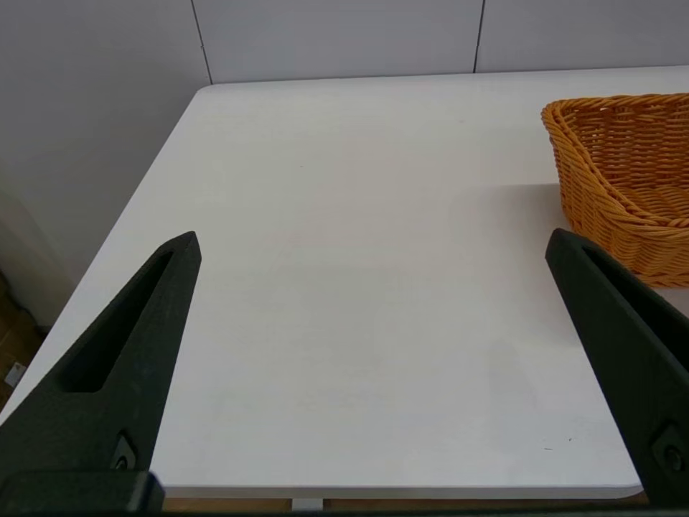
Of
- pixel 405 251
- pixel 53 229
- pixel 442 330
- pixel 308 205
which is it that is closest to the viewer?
pixel 442 330

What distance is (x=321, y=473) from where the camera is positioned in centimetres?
27.1

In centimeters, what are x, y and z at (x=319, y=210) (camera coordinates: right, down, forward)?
(-2.4, -4.8, 45.9)

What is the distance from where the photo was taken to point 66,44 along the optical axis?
2.205 feet

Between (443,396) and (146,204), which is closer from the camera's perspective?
(443,396)

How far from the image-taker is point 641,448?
84 mm

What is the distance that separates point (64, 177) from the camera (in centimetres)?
84.4

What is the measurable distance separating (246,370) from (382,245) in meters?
0.17

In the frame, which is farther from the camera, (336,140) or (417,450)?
(336,140)

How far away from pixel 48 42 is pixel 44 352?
21.66 inches

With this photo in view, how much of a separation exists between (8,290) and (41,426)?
4.373 ft

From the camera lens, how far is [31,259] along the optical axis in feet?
3.33

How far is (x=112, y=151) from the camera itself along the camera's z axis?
79.9 cm

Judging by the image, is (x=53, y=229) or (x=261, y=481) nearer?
(x=261, y=481)

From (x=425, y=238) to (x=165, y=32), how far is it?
501 millimetres

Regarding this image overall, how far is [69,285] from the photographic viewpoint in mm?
1069

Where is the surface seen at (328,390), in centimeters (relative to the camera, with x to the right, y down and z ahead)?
(-1.1, 8.9, 31.1)

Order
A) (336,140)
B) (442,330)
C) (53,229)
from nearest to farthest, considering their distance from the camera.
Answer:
(442,330)
(336,140)
(53,229)

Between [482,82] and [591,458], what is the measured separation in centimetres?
54.9

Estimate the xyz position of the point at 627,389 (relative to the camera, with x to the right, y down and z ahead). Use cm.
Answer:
(5.5, 2.5, 8.8)

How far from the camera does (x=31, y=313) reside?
1.21m

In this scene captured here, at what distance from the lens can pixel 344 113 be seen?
0.61 m

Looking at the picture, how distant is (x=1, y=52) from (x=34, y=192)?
0.27m
